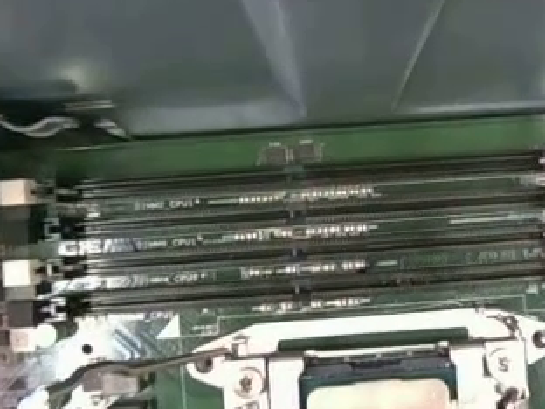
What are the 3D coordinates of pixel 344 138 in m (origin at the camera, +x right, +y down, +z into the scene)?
(0.020, -0.018, 0.192)

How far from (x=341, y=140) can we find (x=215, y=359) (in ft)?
0.227

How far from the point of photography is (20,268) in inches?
7.11

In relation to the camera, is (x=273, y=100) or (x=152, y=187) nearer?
(x=273, y=100)

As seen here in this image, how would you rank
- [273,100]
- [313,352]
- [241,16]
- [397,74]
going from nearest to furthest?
[241,16] < [397,74] < [273,100] < [313,352]

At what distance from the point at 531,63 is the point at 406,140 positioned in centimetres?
5.8

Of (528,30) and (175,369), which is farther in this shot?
(175,369)

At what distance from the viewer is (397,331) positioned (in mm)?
187

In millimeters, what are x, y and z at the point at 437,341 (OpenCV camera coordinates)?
(45, 38, 185)

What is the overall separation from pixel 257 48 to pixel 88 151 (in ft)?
0.297

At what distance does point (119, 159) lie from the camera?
0.647 ft

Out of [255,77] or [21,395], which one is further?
[21,395]

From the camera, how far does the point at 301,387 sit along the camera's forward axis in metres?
0.185

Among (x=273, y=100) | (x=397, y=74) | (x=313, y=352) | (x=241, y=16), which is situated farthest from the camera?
(x=313, y=352)

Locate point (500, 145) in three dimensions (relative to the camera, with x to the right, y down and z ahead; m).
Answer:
(0.063, -0.016, 0.187)

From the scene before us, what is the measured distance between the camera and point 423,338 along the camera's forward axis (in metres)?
0.186

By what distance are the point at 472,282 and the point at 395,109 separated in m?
0.052

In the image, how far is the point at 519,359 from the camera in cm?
18.1

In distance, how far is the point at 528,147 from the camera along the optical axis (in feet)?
0.609

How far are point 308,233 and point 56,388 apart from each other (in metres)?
0.081

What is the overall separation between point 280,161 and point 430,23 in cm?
9.1

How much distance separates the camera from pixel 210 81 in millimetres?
147

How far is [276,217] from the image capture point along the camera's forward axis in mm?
192
